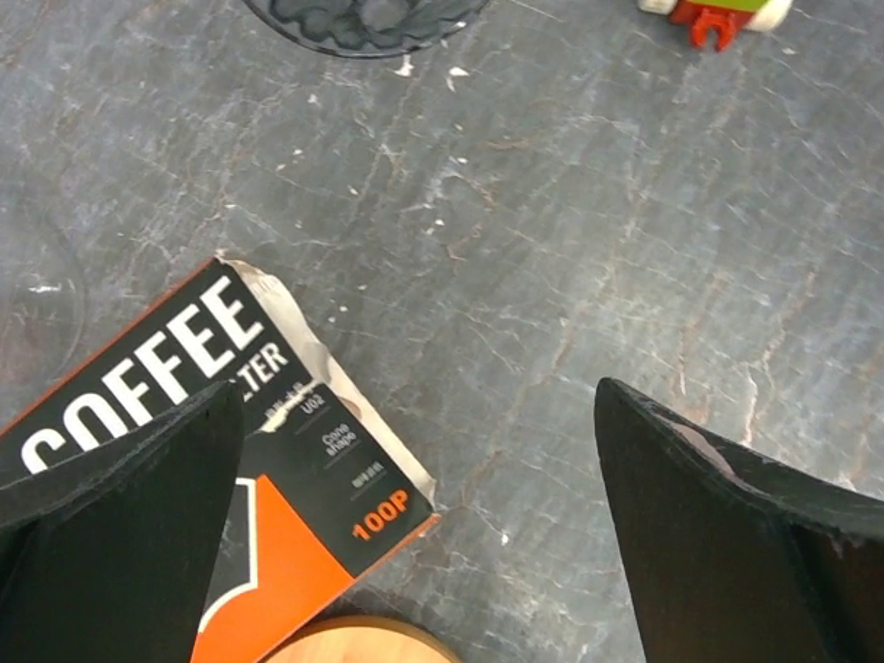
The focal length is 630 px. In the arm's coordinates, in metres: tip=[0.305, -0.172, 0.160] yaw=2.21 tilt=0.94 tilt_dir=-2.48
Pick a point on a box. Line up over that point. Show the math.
Box: at (330, 506)
Going straight down, the gripper lands at: (429, 372)
Offset right in the picture ~ -0.038 m
Offset up in the picture ~ -0.049 m
Picture right, in the arm's axes = (cos(yaw), sin(yaw)) = (cos(2.21), sin(2.21)) = (-0.597, 0.803)
Picture up, in the arm's axes = (-sin(yaw), cos(yaw)) = (-0.803, -0.597)
Move = offset right * picture right + offset up * picture up = -0.038 * (-0.597, 0.803) + (-0.049) * (-0.803, -0.597) = (0.062, -0.001) m
Goal = tip + move = (0.305, -0.172) + (0.062, -0.001) = (0.367, -0.173) m
Distance to move = sqrt(0.062**2 + (-0.001)**2) = 0.062 m
Lined up already (within 0.02 m)? 0.062 >= 0.02, so no
